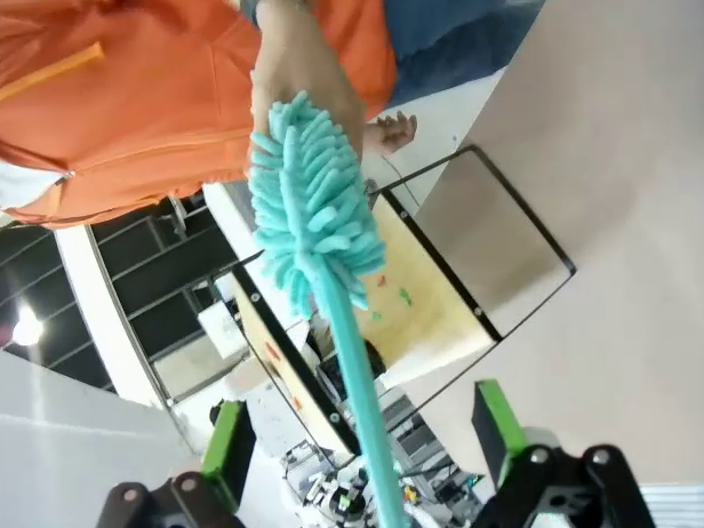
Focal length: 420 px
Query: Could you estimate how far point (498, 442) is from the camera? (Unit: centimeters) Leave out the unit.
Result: 12
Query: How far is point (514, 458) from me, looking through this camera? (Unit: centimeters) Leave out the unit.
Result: 10
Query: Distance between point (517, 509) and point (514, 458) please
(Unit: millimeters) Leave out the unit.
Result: 21
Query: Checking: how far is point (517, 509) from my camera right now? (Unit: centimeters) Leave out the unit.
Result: 8
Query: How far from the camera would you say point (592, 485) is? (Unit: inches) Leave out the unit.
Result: 3
